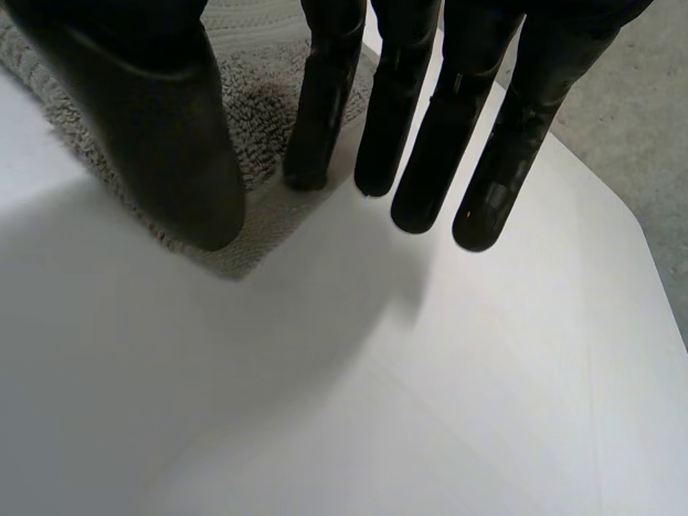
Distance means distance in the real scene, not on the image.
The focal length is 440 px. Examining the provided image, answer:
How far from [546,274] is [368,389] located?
0.565 ft

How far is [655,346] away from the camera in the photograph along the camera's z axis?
12.24 inches

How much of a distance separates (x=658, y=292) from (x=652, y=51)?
11.33 inches

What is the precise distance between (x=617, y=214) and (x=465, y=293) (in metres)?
0.423

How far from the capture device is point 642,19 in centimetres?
48.6

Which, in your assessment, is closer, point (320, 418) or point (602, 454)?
point (320, 418)

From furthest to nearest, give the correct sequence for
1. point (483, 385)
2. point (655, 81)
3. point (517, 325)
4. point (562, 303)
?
point (655, 81) > point (562, 303) > point (517, 325) > point (483, 385)

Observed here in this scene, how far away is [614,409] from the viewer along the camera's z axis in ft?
0.699

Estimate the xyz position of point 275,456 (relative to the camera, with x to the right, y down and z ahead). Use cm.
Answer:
(-1.5, 4.4, 9.7)

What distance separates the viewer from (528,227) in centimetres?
28.4

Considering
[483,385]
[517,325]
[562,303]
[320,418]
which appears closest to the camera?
[320,418]

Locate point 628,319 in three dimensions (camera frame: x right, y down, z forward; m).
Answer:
(0.200, 0.043, 0.306)

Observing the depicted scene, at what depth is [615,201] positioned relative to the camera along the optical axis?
553 millimetres

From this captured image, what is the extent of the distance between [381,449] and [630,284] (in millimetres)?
337

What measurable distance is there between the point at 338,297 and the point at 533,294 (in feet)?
0.443

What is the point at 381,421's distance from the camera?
0.396 ft

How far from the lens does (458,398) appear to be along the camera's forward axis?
0.476 feet

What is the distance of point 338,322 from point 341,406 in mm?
25

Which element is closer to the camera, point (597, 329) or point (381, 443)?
point (381, 443)

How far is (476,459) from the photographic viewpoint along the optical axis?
13.5 cm

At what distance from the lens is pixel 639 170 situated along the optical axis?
55.8cm

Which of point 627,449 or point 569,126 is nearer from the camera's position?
point 627,449

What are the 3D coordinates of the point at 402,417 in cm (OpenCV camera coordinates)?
(1.7, 4.6, 12.6)
